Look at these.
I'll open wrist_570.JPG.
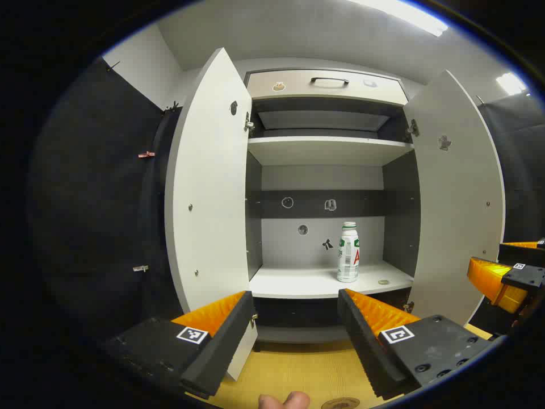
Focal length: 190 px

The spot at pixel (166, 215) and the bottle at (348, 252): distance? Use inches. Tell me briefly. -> The distance is about 18.1 inches.
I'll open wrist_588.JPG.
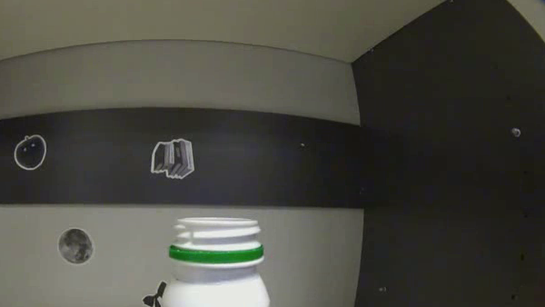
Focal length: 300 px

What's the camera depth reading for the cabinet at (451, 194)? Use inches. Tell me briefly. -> Depth: 8.3 inches.
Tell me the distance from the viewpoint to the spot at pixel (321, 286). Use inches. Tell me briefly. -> About 11.4 inches from the camera.
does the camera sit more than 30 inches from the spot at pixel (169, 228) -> nope
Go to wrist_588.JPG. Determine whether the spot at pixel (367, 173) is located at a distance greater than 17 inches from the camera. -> nope
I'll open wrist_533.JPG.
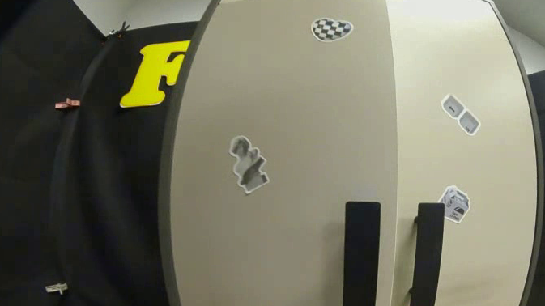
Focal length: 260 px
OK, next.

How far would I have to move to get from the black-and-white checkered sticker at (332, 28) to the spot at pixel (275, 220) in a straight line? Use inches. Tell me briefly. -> About 9.6 inches, straight-line.
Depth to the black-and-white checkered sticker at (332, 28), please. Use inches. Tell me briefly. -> I'd estimate 10.4 inches.
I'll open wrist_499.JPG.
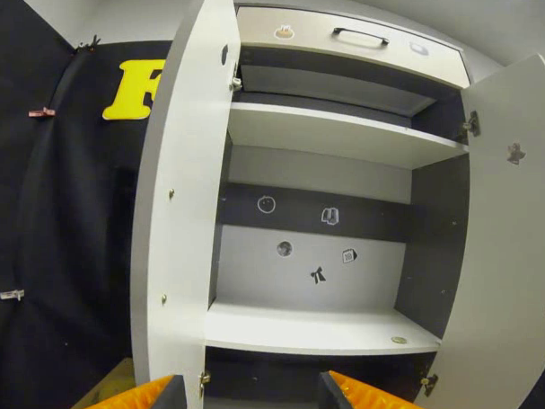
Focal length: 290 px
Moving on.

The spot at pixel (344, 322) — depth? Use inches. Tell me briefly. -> About 22.7 inches.
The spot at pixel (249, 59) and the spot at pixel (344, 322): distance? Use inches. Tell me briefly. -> roughly 26.7 inches
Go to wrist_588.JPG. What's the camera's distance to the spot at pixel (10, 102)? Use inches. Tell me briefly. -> The depth is 9.0 inches.
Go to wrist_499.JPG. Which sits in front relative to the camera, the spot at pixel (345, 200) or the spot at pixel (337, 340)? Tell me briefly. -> The spot at pixel (337, 340) is in front.
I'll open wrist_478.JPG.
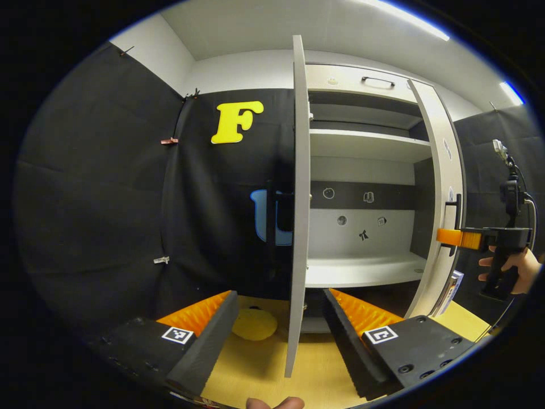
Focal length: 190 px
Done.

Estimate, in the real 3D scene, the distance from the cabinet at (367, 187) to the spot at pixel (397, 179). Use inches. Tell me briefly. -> Around 6.1 inches.
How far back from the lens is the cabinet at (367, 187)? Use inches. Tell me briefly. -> The cabinet at (367, 187) sits about 25.4 inches away.
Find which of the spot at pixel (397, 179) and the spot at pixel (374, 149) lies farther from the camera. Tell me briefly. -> I think the spot at pixel (397, 179).
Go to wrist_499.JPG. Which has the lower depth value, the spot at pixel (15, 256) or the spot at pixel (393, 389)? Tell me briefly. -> Pretty sure it's the spot at pixel (393, 389).
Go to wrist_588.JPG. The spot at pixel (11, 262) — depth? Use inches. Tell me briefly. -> Estimated at 7.5 inches.
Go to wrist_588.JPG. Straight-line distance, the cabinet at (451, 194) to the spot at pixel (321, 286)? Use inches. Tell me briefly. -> approx 7.2 inches
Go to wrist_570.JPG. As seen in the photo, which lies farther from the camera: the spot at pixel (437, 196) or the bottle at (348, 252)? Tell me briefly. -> It's the bottle at (348, 252).
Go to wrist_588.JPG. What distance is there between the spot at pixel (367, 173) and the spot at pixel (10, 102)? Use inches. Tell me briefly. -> Around 16.7 inches.
